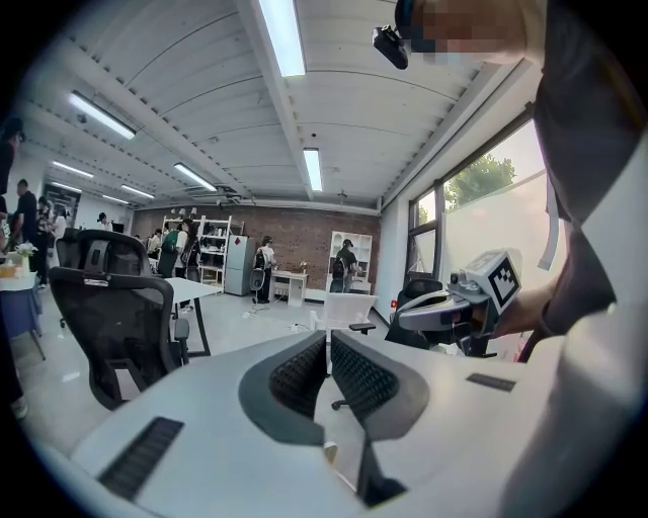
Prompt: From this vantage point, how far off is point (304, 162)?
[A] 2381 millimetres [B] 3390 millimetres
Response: [A] 2381 millimetres

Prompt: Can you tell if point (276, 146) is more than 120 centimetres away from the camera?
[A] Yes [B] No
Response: [A] Yes

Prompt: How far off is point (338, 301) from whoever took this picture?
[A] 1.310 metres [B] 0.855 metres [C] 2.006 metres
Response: [A] 1.310 metres

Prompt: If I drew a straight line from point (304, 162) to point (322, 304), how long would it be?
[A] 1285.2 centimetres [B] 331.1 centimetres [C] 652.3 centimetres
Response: [B] 331.1 centimetres

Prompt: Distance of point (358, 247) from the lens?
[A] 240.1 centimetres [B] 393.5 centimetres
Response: [B] 393.5 centimetres

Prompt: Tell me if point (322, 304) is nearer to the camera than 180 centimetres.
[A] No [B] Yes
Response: [A] No

